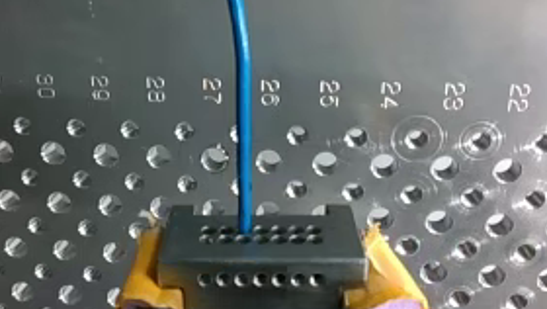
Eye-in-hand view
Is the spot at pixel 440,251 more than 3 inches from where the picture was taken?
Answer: Yep
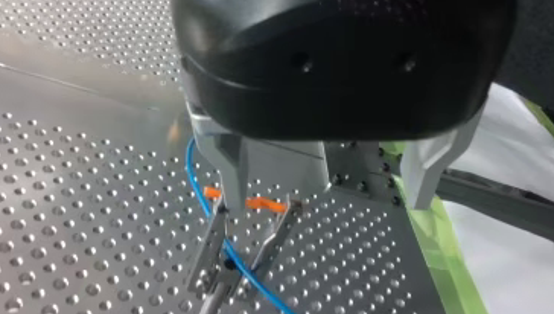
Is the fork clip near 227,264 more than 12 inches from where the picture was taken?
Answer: Nope
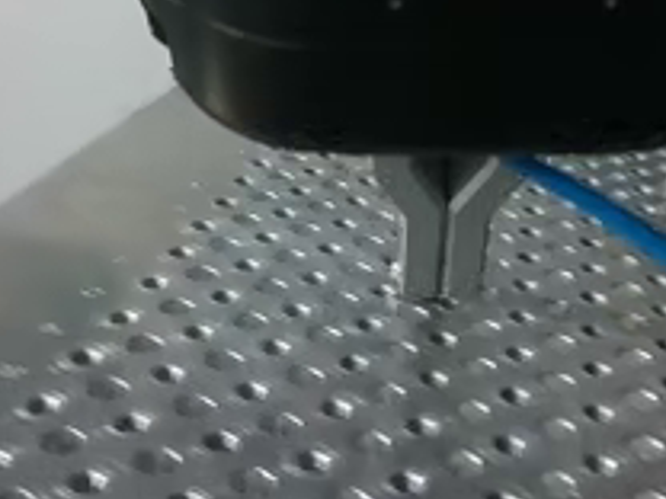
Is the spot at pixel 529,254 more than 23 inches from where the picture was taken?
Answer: Nope
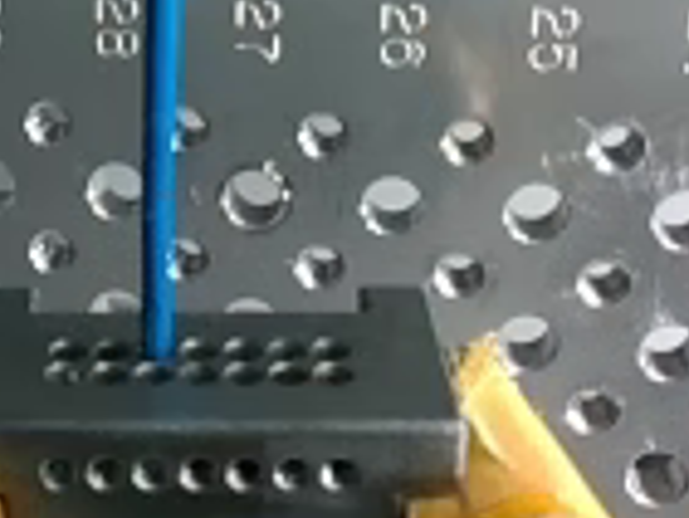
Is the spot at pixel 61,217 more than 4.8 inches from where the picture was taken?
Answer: Yep
